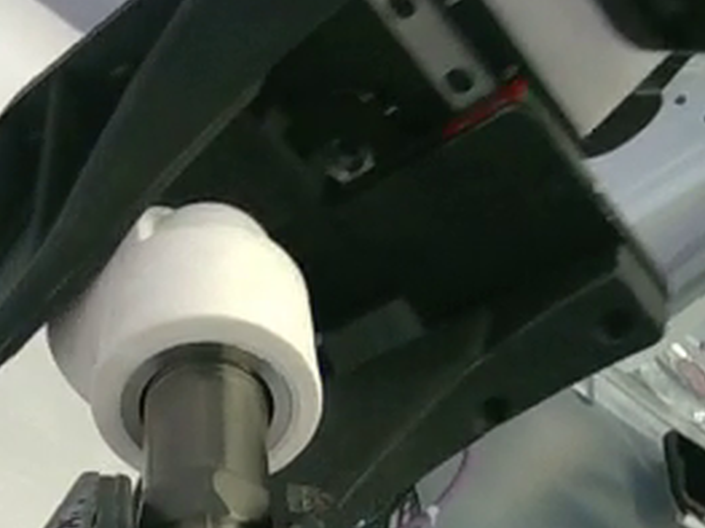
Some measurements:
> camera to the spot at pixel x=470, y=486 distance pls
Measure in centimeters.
73.9 centimeters.
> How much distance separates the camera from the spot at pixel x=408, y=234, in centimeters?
Roughly 23.8 centimeters.
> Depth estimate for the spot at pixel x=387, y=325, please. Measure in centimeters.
Close to 25.2 centimeters.
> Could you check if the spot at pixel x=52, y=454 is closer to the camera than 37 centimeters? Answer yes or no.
no
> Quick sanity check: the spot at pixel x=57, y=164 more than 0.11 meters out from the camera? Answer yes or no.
yes
